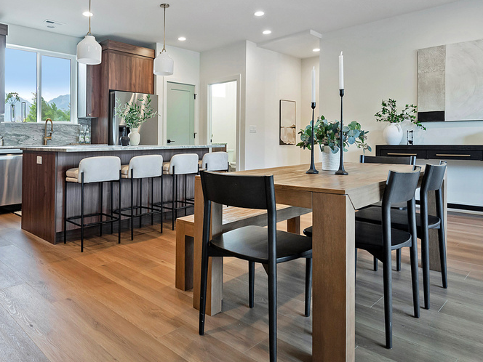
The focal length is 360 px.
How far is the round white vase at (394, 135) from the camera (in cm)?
496.9
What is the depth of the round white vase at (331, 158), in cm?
223.2
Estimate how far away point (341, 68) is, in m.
2.05
